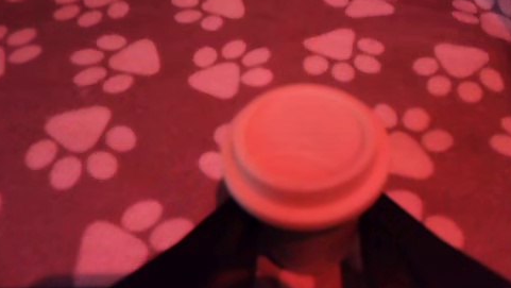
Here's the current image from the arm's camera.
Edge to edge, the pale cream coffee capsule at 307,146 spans 3.5 centimeters.
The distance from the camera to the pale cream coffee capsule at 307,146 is 9.9 centimeters.
